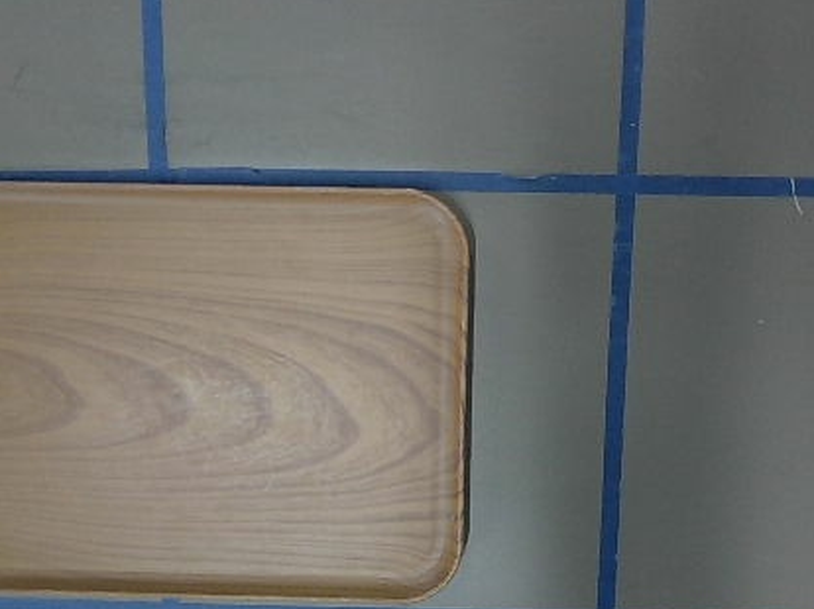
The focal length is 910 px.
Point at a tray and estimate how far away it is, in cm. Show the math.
Pixel: (177, 391)
Opposite edges: (166, 591), (173, 187)
Size in the image = √((173 - 166)² + (591 - 187)²) = 404 px
Physical size ≈ 22.3 cm
Distance from the camera = focal length · physical size / size in the image = 910 · 22.3 / 404 = 50.2 cm
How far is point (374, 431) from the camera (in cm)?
49.1
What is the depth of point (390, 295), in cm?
47.9
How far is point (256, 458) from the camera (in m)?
0.494
